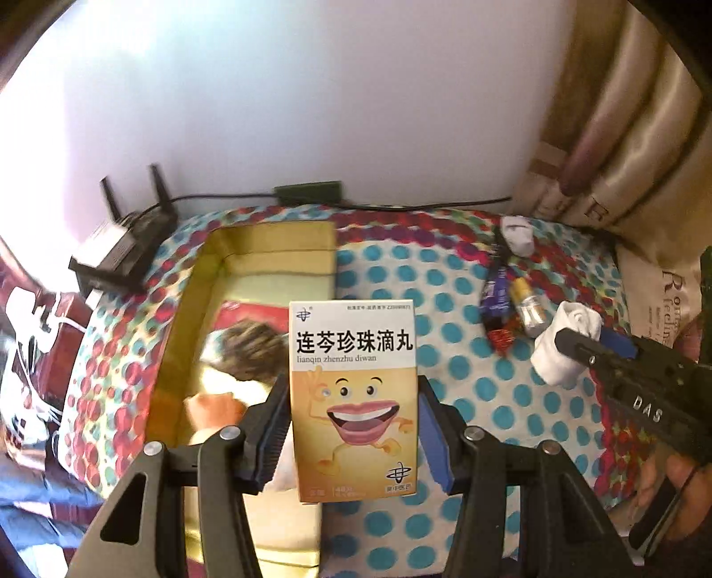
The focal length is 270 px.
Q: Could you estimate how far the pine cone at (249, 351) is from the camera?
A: 18.2 cm
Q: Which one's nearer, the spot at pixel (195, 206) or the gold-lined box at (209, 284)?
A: the gold-lined box at (209, 284)
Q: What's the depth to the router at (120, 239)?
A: 27.6 cm
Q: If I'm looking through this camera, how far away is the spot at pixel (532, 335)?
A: 24.2 cm
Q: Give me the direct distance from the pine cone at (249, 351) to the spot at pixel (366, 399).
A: 11.4 cm
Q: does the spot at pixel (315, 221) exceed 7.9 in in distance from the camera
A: yep
